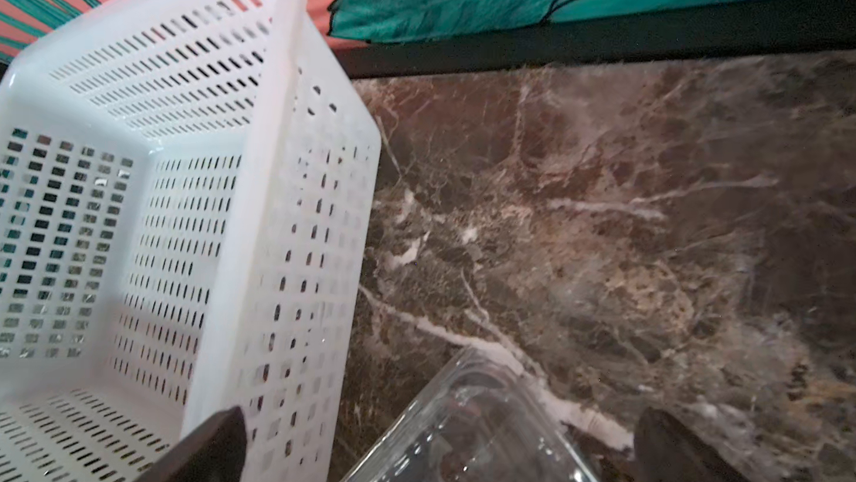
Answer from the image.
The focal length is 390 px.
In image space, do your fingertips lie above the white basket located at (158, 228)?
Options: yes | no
no
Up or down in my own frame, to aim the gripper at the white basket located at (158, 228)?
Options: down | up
down
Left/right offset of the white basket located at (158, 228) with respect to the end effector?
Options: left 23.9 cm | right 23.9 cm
left 23.9 cm
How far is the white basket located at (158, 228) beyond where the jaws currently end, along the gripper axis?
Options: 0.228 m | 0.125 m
0.228 m
